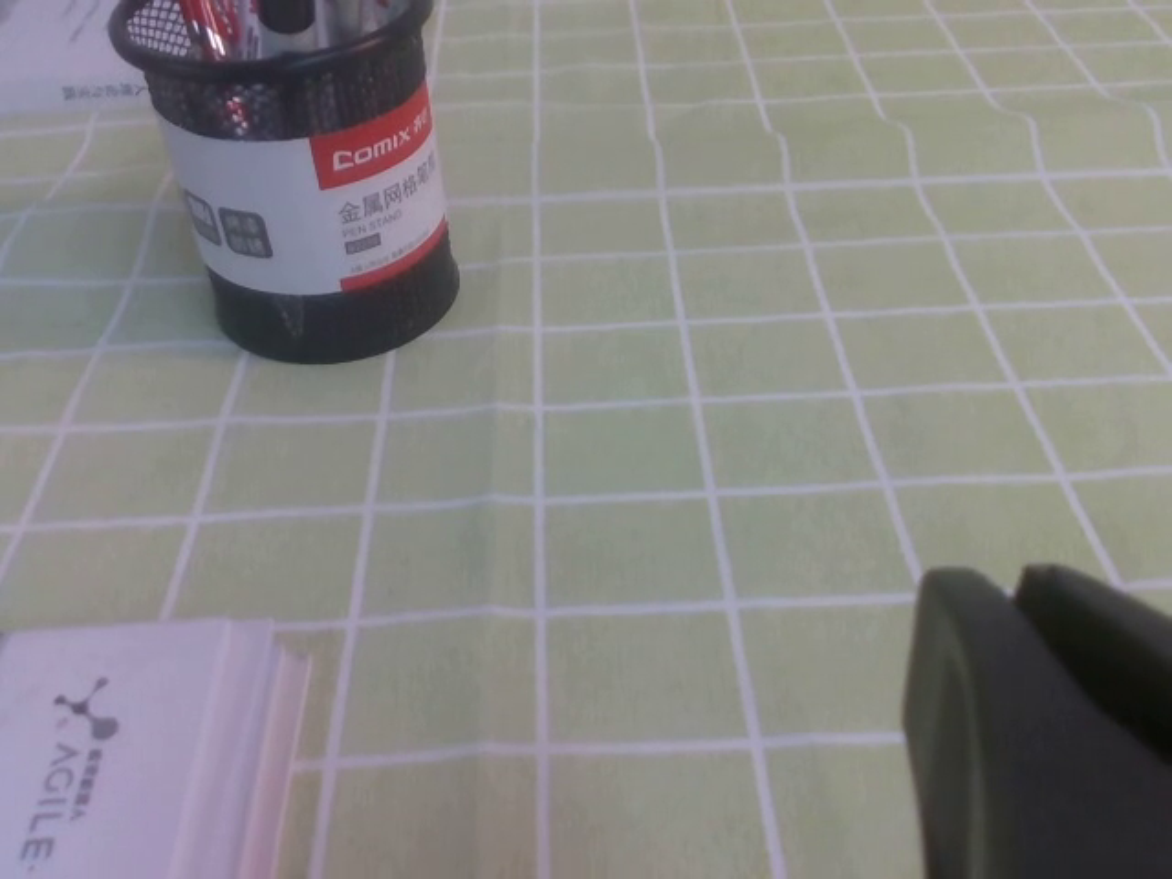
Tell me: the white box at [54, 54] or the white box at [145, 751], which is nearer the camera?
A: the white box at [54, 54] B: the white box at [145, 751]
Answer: B: the white box at [145, 751]
